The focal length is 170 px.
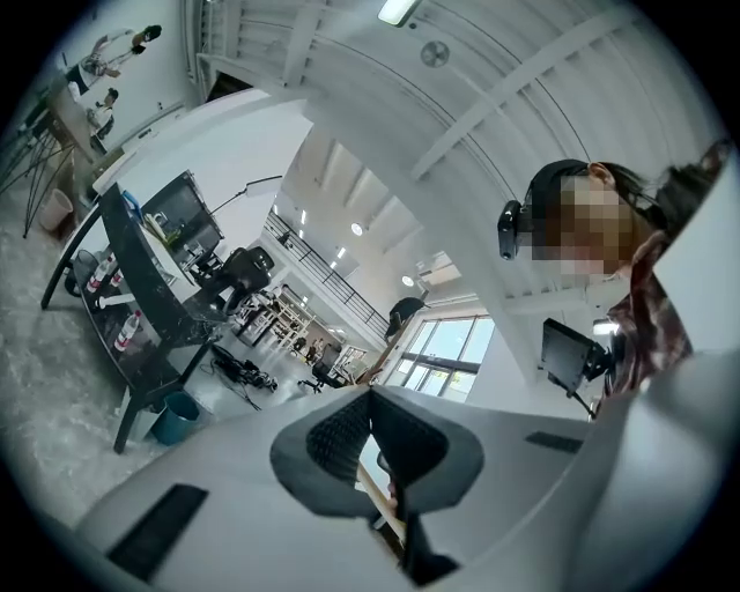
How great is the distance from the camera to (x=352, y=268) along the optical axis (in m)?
7.410

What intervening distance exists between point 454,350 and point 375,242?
4888mm

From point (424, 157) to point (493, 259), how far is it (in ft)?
4.422

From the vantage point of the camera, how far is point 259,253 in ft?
5.698

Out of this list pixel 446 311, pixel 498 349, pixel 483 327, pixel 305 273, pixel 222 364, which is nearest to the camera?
pixel 222 364

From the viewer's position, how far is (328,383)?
3.239 m

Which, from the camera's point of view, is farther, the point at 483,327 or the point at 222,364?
the point at 483,327

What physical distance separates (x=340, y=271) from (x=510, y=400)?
7040 mm

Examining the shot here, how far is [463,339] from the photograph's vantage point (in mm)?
4762

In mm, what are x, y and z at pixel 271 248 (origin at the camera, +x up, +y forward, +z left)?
(1906, 6257, 3848)

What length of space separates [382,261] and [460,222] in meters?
5.614

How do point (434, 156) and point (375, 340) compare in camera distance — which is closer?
point (434, 156)

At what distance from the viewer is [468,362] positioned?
4011 mm

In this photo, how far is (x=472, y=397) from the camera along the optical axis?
307.9cm

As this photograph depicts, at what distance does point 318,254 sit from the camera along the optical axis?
23.408 feet

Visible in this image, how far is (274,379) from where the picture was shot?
1.931m

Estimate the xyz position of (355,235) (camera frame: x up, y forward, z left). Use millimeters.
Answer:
(2403, 6650, 507)

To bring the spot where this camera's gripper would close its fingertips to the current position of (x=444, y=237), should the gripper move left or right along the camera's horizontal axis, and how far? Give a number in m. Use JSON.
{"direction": "right", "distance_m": 0.808}

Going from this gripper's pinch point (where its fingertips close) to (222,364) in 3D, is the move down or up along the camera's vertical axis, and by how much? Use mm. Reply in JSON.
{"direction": "down", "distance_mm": 637}

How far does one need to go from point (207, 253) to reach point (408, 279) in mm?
6258

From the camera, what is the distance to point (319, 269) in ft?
23.193

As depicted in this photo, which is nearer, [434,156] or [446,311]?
[434,156]

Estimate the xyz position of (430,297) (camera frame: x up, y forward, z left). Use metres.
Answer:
(-0.066, 6.516, -2.409)

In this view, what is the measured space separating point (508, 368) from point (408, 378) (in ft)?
10.425

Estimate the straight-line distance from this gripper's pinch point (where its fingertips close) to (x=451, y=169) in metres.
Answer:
1.955

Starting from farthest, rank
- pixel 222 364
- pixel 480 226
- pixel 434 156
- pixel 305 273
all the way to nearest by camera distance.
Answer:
pixel 305 273 → pixel 480 226 → pixel 222 364 → pixel 434 156

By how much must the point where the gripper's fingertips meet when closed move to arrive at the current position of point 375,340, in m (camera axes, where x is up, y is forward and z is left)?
(-1.886, 7.317, -0.287)
